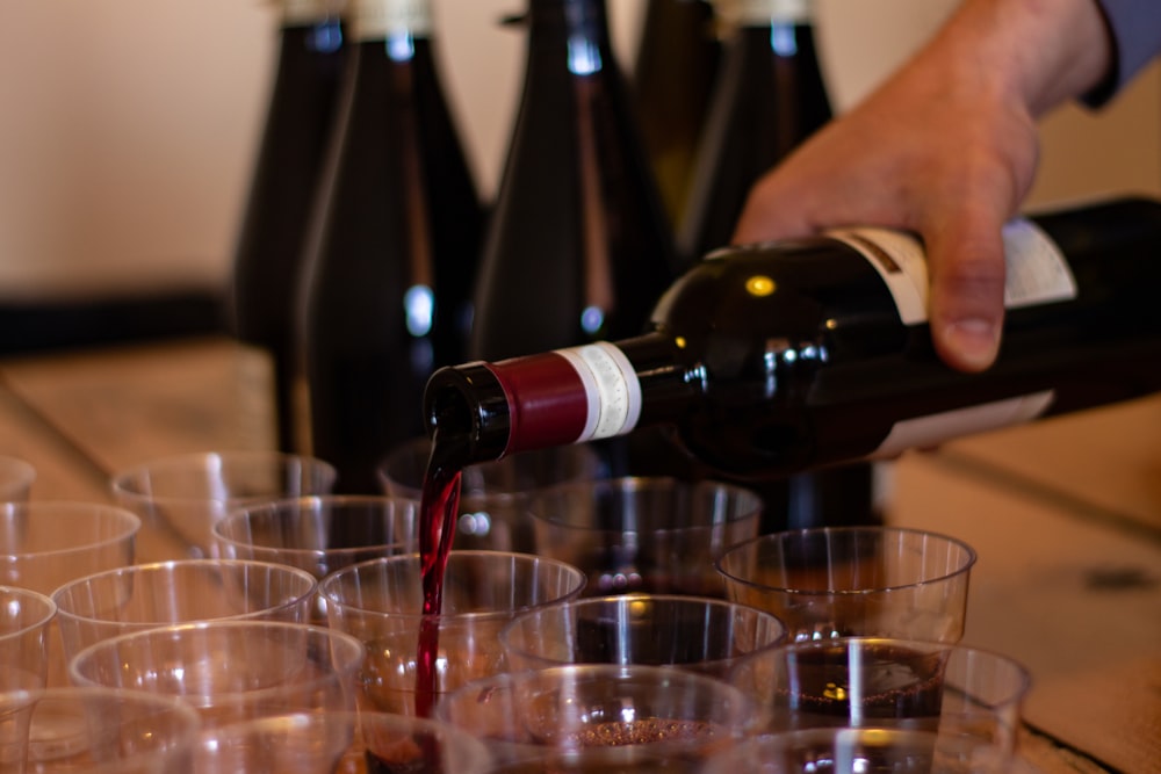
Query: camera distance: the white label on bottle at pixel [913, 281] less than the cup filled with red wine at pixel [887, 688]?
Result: No.
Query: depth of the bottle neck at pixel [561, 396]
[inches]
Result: Approximately 25.3 in.
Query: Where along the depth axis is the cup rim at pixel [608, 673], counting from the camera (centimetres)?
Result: Looks like 55.4 cm.
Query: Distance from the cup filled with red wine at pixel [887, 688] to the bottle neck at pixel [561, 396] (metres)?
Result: Just about 0.134 m.
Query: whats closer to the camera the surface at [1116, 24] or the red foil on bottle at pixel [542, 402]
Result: It's the red foil on bottle at pixel [542, 402].
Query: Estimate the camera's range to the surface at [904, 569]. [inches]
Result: 25.7 in from the camera.
